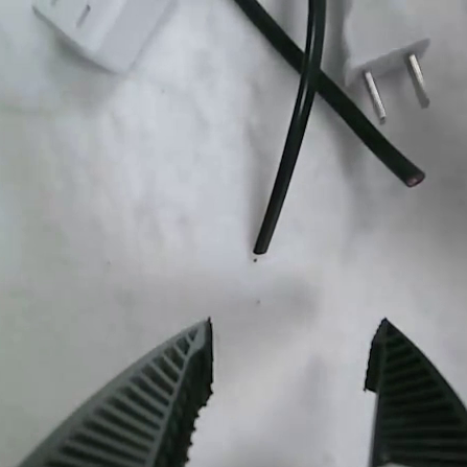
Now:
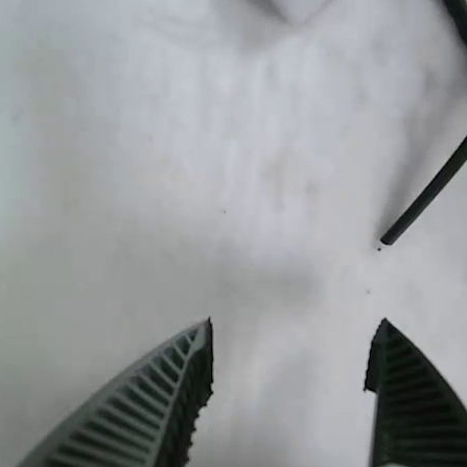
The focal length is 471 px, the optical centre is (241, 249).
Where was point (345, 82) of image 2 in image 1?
[183, 112]
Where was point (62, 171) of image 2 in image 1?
out of view
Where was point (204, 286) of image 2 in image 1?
[113, 337]
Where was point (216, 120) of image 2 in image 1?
[81, 179]
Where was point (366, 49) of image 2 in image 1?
[192, 78]
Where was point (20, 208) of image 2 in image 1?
out of view
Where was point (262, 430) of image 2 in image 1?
[202, 459]
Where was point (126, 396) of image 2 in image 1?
on the gripper
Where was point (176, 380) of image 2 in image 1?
on the gripper
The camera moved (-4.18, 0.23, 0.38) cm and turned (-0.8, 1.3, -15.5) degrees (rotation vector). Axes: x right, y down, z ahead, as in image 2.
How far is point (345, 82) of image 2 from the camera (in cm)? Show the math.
In image 1: (183, 112)
Lens distortion: small
With the camera's turn undone = (183, 112) rotated by (0.8, -1.3, 15.5) degrees = (212, 93)
Parallax in x = 212 - 345 = -133 px
Pixels from centre = 212 - 241 = -29 px
Depth = (focal length · move right - pixels from centre · move ahead) / parallax = (471 · (-4.18) - (-29) · 0.38) / (-133) = (-1968.78 - (-11.02)) / (-133) = -1957.76 / (-133) = 14.7 cm
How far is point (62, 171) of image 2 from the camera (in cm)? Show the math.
In image 1: out of view, so can't triangulate
Estimated depth ≈ 17.2 cm
